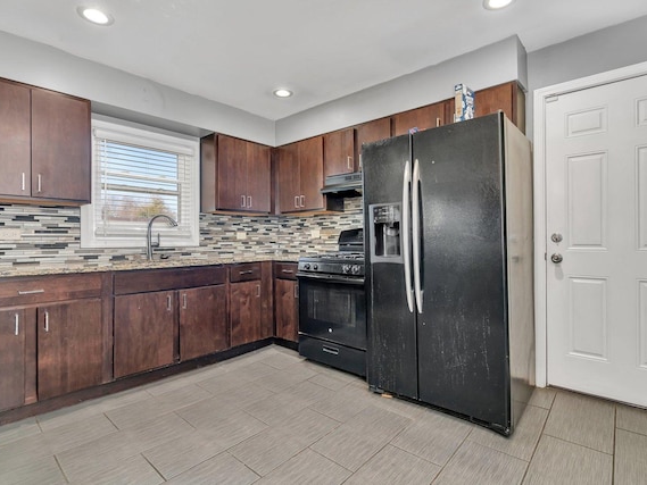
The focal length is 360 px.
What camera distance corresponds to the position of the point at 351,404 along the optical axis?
7.72 ft

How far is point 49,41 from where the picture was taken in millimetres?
2465

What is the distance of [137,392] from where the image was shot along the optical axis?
2611 millimetres

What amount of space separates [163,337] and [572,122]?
3394 millimetres

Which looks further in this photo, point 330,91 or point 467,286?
point 330,91

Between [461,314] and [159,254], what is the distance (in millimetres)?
2720

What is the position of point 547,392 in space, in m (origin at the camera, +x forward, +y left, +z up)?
(2.47, -1.57, -1.05)

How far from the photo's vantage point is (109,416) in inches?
88.4

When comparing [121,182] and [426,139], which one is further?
[121,182]

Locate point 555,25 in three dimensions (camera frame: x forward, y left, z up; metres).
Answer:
(2.29, -1.50, 1.40)

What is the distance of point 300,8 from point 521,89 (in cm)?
165

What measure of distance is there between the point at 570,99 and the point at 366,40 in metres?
1.47

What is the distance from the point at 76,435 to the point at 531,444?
2493mm

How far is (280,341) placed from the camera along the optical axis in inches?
145

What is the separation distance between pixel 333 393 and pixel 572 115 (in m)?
2.55

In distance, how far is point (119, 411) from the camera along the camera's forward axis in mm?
2308

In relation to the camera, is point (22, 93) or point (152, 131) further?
point (152, 131)

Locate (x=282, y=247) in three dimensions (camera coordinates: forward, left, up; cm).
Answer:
(443, 51, -6)

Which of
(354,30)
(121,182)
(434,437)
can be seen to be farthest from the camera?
(121,182)

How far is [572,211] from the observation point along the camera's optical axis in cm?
244

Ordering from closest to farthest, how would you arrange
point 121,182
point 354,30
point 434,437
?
point 434,437, point 354,30, point 121,182

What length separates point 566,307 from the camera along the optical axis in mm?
2472

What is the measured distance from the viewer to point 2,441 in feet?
6.52
